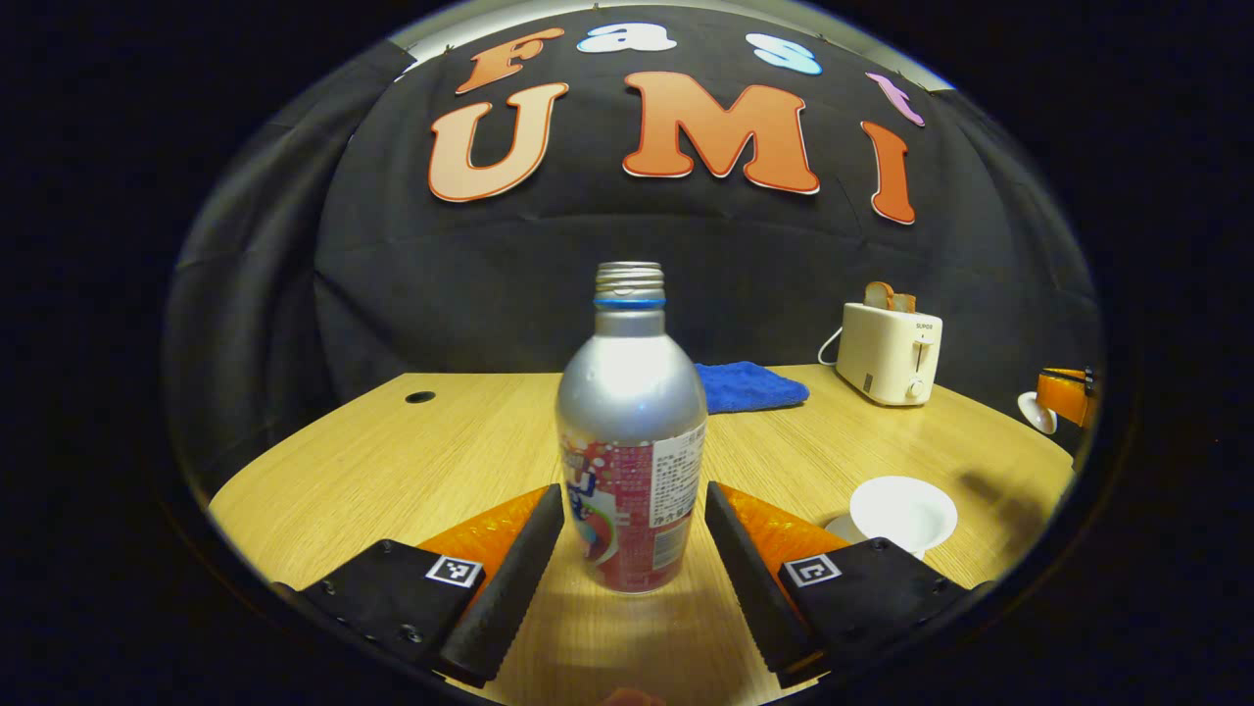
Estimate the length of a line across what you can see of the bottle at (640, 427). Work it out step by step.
True size ≈ 5.4 cm
Edge pixels: (557, 427), (704, 427)
Size in the image = 704 - 557 = 147 px
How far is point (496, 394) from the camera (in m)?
0.441
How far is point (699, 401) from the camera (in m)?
0.113
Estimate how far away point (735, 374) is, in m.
0.452
